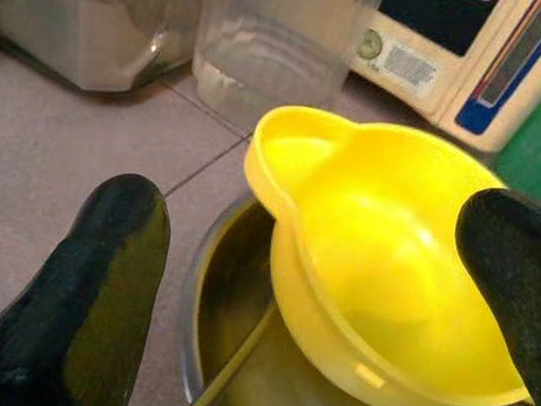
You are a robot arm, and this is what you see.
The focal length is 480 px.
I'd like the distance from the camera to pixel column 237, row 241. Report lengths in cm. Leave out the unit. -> 18.5
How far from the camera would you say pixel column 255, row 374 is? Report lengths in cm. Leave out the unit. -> 16.6
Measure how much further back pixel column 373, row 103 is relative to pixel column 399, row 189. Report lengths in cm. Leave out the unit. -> 11.6
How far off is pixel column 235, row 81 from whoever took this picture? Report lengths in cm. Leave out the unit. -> 25.6
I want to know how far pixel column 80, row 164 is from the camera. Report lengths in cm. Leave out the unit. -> 22.2
